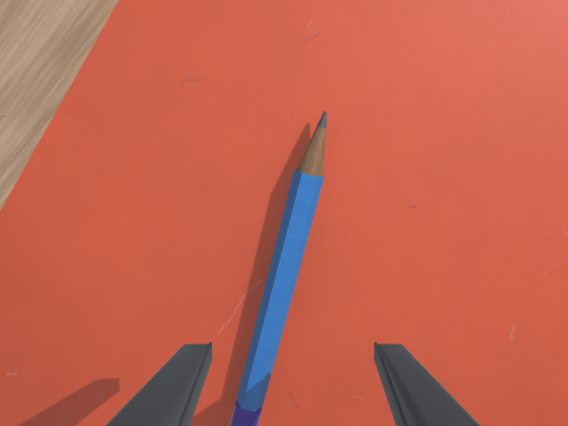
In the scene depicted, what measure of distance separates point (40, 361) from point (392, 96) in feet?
0.473

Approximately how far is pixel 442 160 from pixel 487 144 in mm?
14

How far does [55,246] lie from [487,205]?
0.447ft

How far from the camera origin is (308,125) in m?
0.131

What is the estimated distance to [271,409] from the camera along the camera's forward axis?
15.4 centimetres

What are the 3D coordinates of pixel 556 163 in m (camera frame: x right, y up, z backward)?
(0.082, 0.015, -0.130)

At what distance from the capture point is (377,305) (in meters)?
0.143

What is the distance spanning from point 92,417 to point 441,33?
0.554 ft

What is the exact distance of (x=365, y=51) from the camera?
0.125 metres

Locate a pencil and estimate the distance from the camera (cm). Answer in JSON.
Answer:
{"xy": [280, 284], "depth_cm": 13.4}

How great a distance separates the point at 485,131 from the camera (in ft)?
0.423

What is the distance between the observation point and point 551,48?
123mm

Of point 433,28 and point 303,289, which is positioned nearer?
point 433,28

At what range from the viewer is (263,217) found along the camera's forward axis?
0.138 meters

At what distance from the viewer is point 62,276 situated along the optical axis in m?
0.145

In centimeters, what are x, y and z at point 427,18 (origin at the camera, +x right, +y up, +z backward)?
(4.0, 5.5, -12.2)
